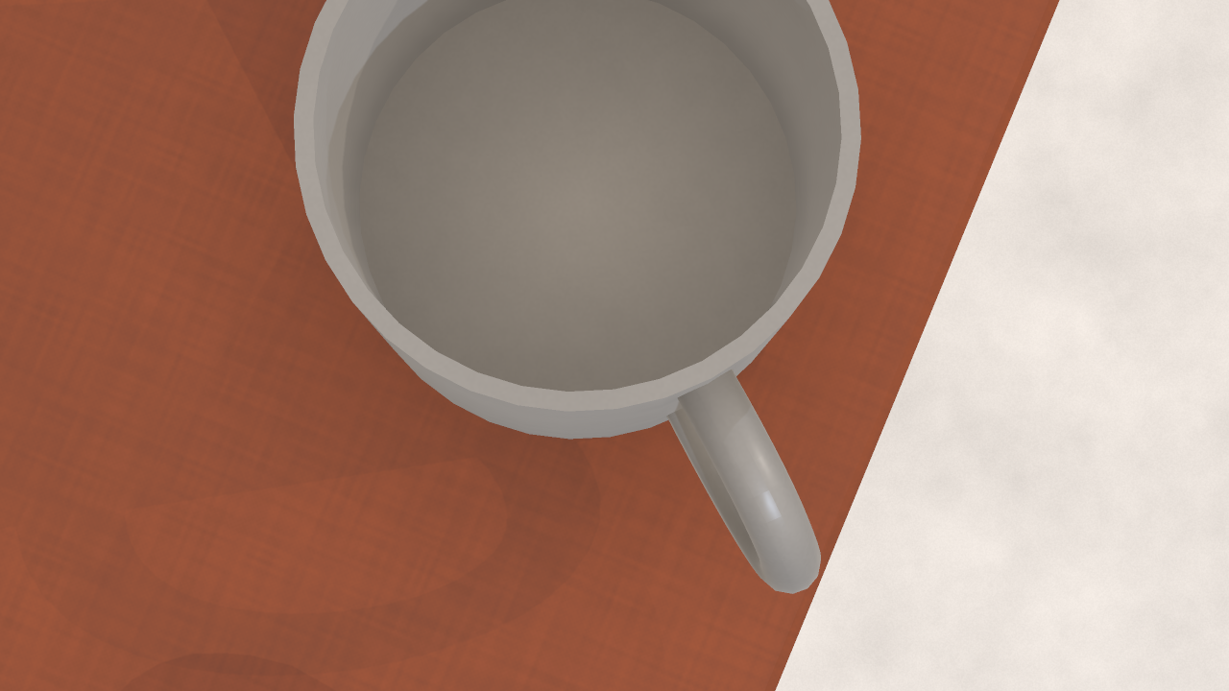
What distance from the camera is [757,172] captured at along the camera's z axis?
1.731ft

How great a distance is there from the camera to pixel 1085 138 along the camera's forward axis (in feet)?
4.136

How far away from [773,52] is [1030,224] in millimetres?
780

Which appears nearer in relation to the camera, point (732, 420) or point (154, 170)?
point (732, 420)

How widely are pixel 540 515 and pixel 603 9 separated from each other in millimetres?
95

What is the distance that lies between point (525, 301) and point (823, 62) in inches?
3.89

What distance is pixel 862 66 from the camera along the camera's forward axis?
0.533 metres

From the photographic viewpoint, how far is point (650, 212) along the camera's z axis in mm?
527

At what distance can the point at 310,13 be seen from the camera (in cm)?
53.3

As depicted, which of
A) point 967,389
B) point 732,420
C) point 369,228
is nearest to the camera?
point 732,420

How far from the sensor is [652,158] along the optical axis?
1.731 ft

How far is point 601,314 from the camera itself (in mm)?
525

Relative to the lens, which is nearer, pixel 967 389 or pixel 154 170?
pixel 154 170

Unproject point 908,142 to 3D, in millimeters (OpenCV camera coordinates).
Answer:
(55, -38, 532)

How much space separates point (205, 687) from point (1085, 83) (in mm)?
812

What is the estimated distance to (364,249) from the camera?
525 millimetres

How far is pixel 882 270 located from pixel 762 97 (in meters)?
0.039

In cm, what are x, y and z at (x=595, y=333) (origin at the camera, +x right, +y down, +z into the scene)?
(-0.3, -0.2, 52.5)

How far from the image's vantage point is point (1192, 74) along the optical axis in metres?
1.264

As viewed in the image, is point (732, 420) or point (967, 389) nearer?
point (732, 420)

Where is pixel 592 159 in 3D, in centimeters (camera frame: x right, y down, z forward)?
(-0.4, -3.4, 52.7)

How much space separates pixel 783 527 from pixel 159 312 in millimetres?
141

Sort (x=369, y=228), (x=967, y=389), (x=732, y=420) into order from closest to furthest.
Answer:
1. (x=732, y=420)
2. (x=369, y=228)
3. (x=967, y=389)
